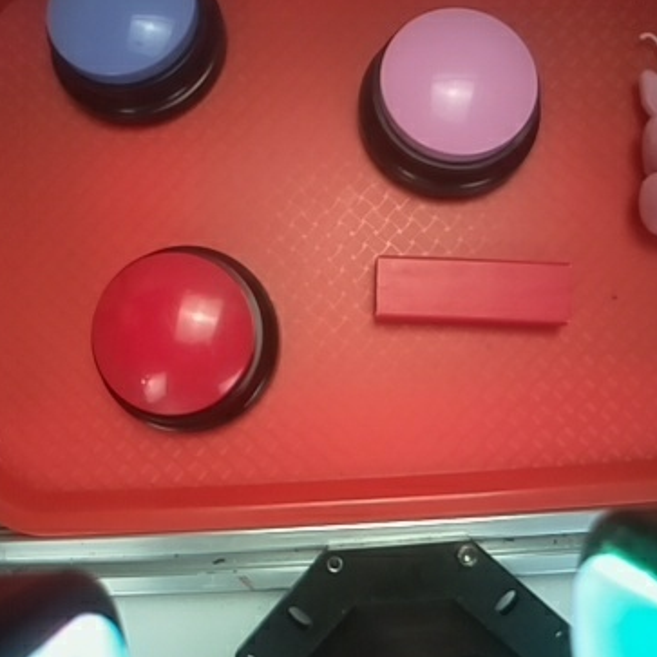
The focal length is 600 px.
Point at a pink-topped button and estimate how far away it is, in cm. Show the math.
Pixel: (457, 85)
Edges: (450, 8), (450, 194)
Size in the image = 194 - 8 = 186 px
Real size ≈ 8.1 cm
Distance = focal length · real size / size in the image = 600 · 8.1 / 186 = 26.1 cm
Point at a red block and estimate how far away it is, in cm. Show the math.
Pixel: (471, 292)
Edges: (376, 289), (569, 296)
Size in the image = √((569 - 376)² + (296 - 289)²) = 193 px
Real size ≈ 9.2 cm
Distance = focal length · real size / size in the image = 600 · 9.2 / 193 = 28.6 cm
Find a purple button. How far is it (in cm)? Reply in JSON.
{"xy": [127, 17], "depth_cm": 26.3}
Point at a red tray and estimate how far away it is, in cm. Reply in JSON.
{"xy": [352, 458], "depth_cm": 28.6}
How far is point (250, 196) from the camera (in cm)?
29.1
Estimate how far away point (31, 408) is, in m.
0.284
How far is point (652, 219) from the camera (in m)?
0.279
